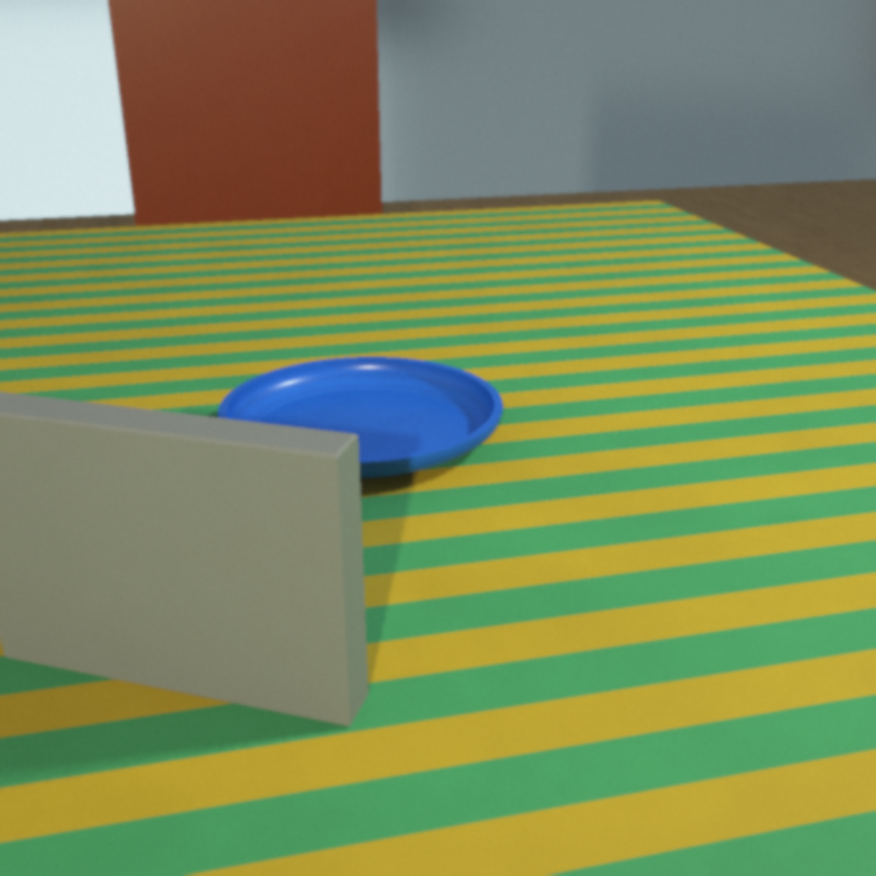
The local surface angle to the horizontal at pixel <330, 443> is 0 deg.
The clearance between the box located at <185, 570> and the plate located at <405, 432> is 119 millimetres.
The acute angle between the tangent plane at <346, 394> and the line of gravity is 88 deg.
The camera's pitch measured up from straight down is 66 deg.
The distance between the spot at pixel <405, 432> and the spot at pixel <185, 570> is 206 millimetres.
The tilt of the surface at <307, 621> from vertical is 0 deg.
